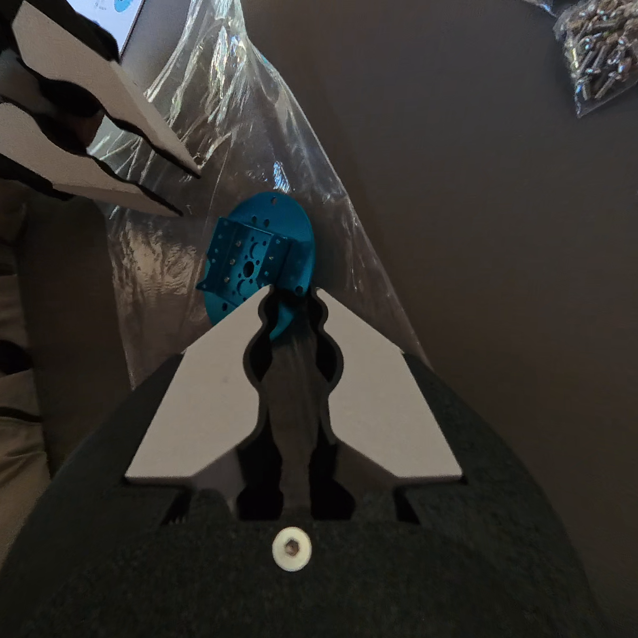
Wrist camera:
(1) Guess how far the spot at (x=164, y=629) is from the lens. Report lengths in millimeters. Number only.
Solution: 40
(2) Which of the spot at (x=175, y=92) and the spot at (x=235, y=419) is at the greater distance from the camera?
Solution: spot at (x=175, y=92)
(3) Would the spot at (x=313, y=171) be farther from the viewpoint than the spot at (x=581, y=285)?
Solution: yes
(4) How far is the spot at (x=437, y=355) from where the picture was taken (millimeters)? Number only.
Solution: 129
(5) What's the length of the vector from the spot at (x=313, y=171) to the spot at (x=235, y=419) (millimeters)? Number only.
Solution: 134
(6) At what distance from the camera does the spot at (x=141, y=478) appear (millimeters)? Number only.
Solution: 61
